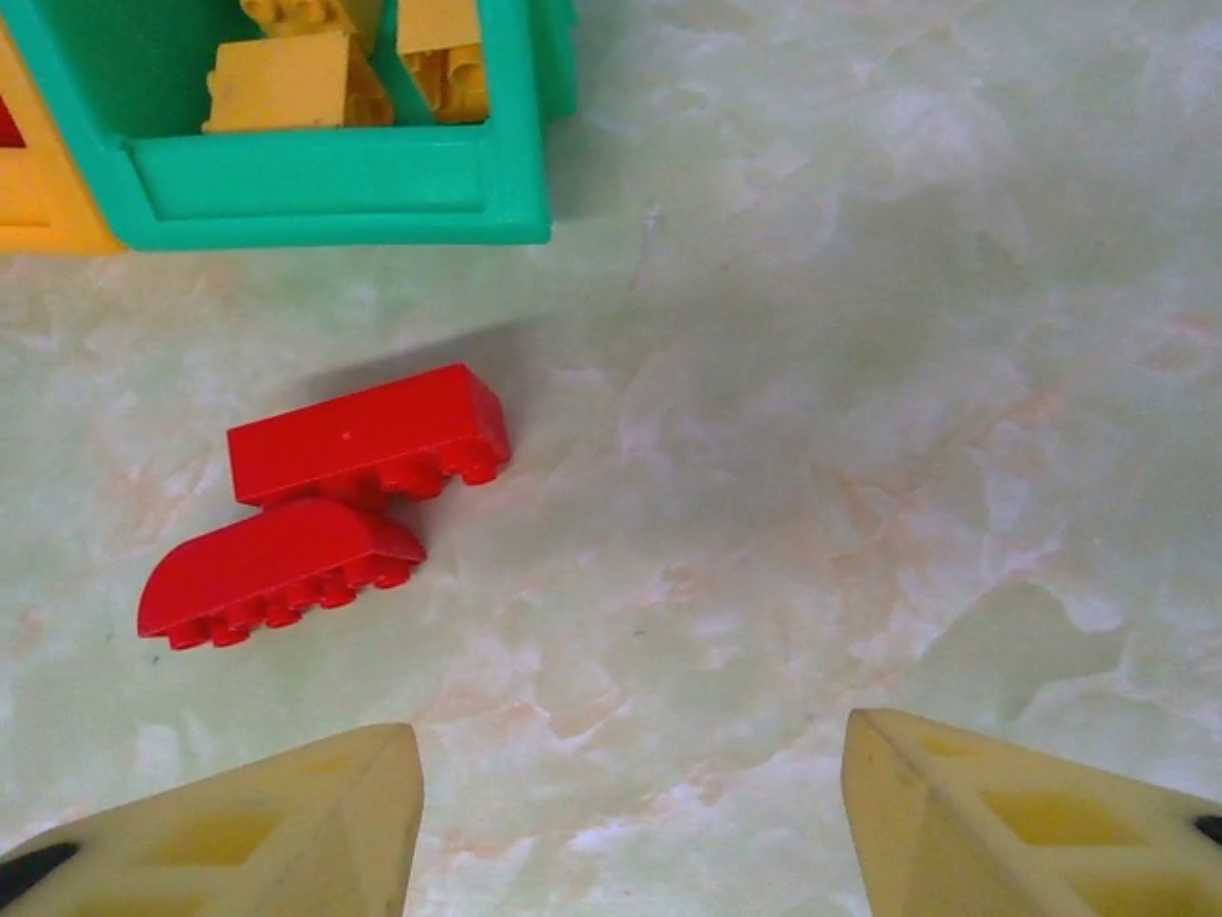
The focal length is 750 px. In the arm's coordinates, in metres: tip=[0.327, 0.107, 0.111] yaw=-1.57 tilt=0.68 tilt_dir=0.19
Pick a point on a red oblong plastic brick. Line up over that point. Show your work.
Red oblong plastic brick: at (252, 574)
Spot straight below the gripper: (688, 693)
Gap right in the image ~ -0.101 m
Gap up in the image ~ 0.030 m
Image right, in the arm's axes = (cos(yaw), sin(yaw)) = (cos(-1.57), sin(-1.57)) = (0.001, -1.000)
Image up, in the arm's axes = (-sin(yaw), cos(yaw)) = (1.000, 0.001)
Move = gap right * image right + gap up * image up = -0.101 * (0.001, -1.000) + 0.030 * (1.000, 0.001) = (0.030, 0.101) m
Goal = tip + move = (0.327, 0.107) + (0.030, 0.101) = (0.357, 0.208) m
Distance to move = sqrt(0.030**2 + 0.101**2) = 0.105 m
Lined up to begin with (within 0.02 m)? 0.105 >= 0.02, so no
